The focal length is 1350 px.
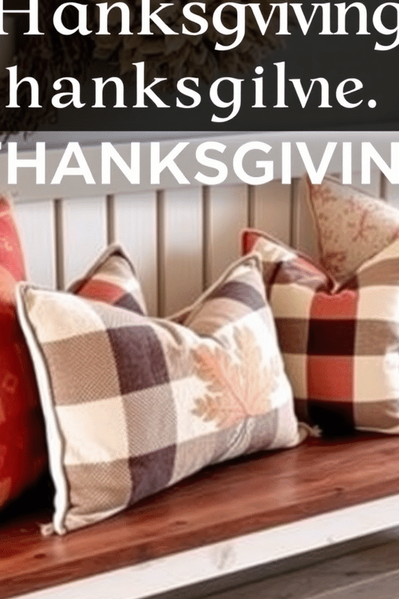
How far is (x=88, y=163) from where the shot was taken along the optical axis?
2379 mm

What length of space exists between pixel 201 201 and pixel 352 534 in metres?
0.72

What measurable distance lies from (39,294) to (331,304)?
0.62 meters

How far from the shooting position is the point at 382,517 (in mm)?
2200

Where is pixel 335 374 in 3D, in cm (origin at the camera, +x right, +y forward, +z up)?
(24, 234, -13)

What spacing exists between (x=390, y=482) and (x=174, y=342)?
16.9 inches

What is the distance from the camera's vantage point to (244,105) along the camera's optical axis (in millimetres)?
2571

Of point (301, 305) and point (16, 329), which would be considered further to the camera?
point (301, 305)

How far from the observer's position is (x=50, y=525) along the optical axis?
1972 mm

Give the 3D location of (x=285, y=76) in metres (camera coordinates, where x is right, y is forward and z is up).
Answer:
(0.16, 2.60, 0.43)

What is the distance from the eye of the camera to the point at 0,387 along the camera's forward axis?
195 cm

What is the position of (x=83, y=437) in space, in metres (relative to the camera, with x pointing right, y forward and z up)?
(-0.17, 1.94, -0.20)

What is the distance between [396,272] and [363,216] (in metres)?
0.27

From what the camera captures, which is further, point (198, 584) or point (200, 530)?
point (198, 584)

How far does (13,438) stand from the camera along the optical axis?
1957 millimetres

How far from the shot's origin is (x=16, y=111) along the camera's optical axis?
2240 millimetres

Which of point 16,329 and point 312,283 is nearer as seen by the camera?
point 16,329

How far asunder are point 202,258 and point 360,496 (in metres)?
0.64

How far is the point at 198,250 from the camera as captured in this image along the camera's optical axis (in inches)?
101

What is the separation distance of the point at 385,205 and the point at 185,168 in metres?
0.42

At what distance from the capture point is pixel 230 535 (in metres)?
2.01
